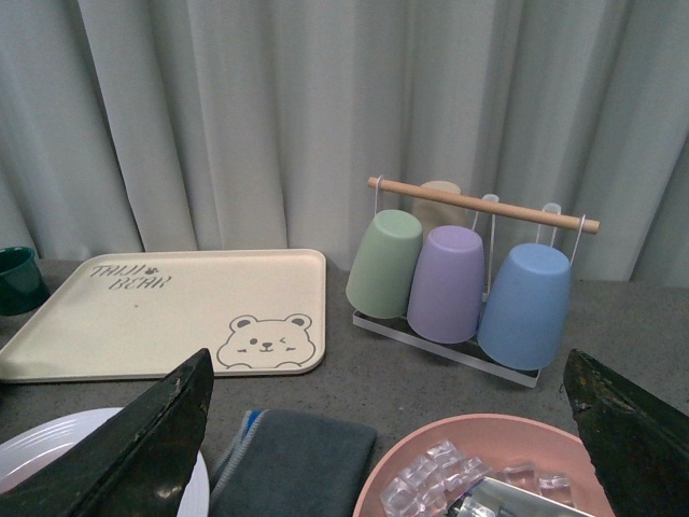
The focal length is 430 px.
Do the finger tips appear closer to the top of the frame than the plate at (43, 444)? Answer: yes
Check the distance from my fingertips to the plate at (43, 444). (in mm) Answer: 413
